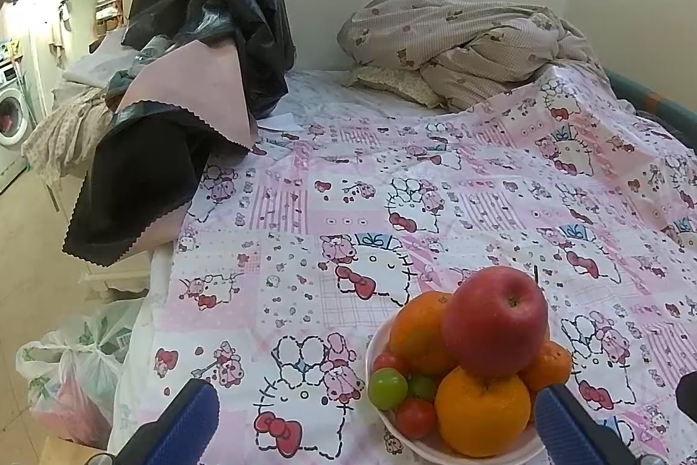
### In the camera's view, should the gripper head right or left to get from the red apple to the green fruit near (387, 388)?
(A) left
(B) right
(A) left

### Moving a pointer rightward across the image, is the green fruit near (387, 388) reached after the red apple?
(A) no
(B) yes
(A) no

